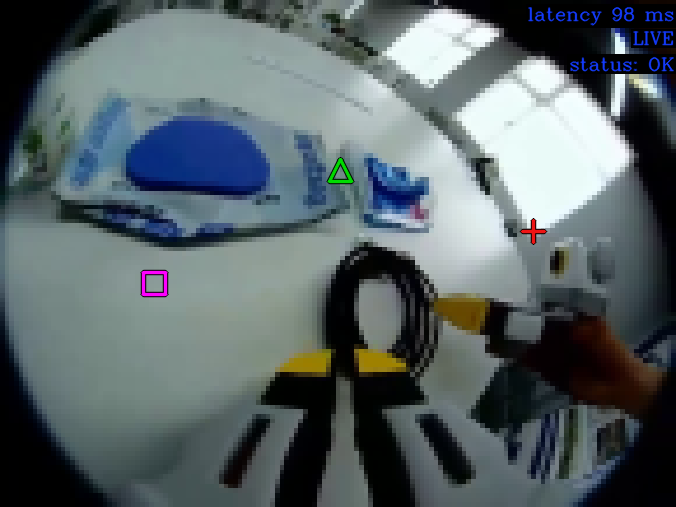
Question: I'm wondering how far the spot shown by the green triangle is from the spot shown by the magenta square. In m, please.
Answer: 0.204

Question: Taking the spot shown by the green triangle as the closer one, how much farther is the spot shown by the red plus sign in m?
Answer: 1.450

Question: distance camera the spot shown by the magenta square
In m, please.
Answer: 0.085

